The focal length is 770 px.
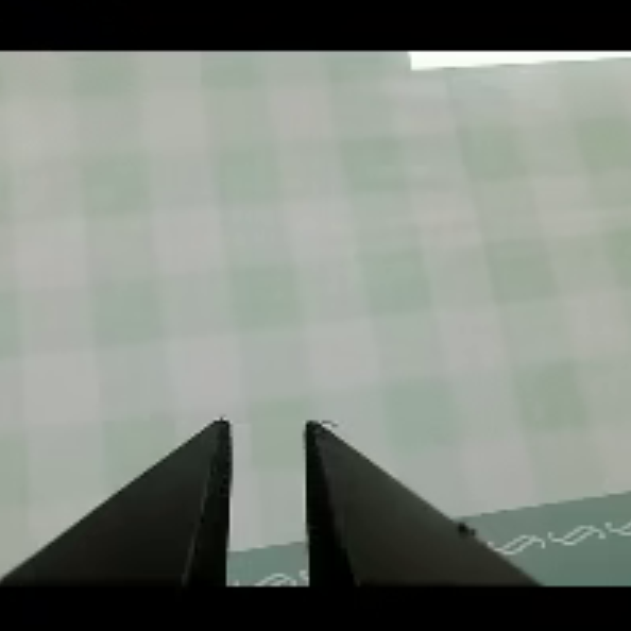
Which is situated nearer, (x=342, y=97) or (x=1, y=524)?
(x=1, y=524)

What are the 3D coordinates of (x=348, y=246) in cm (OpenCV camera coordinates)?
(2.0, -4.1, 46.1)

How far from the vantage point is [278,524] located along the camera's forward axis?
0.404m

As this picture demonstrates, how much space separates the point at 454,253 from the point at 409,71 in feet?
0.425

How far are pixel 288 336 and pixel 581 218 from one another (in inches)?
8.06

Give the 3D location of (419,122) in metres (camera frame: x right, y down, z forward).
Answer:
(0.066, -0.124, 0.498)

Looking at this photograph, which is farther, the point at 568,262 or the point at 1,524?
the point at 568,262

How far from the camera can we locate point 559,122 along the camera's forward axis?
0.514m

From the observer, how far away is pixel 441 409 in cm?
43.8

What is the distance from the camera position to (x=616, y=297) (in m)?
0.478

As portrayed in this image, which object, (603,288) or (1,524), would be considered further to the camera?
(603,288)

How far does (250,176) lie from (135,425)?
165 mm

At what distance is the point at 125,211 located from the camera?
44.7 cm

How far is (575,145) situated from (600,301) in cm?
10.8

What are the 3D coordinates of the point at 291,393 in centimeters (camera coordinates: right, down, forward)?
(-1.3, 4.4, 42.7)

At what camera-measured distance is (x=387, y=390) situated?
0.437 m

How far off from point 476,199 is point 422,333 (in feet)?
0.320

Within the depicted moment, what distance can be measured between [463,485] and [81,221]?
26.5 cm

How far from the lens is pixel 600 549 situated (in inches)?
16.84

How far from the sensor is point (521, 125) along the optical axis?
50.8 cm

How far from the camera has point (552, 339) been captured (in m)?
0.462
